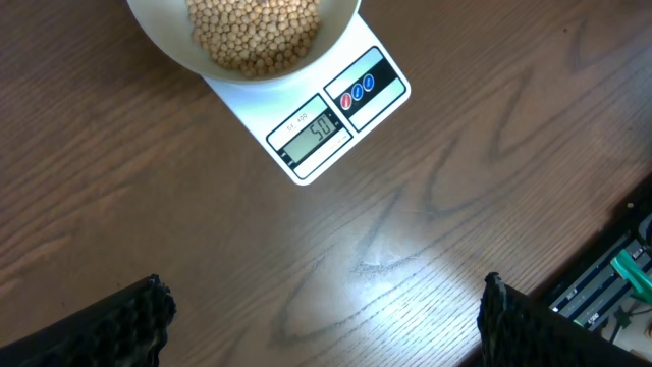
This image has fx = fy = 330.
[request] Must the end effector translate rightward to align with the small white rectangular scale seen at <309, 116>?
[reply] No.
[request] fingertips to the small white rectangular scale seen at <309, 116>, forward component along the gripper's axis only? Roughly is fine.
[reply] Roughly 24 cm.
